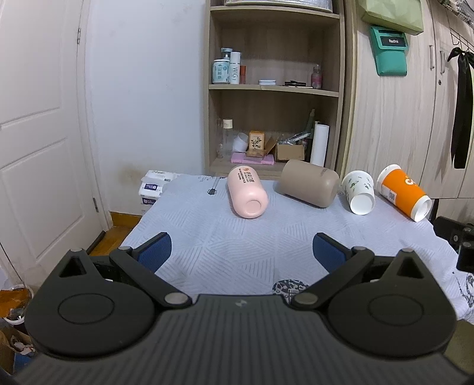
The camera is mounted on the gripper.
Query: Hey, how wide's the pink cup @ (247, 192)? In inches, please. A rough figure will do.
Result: 2 inches
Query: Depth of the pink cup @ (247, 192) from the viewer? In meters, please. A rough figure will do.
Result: Roughly 0.36 meters from the viewpoint.
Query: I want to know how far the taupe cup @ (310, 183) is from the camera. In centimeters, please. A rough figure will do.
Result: Estimated at 40 centimeters.
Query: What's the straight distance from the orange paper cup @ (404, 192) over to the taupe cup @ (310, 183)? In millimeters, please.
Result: Somewhere around 223 millimeters.
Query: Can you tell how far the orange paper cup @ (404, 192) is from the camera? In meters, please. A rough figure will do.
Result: Maybe 0.38 meters.
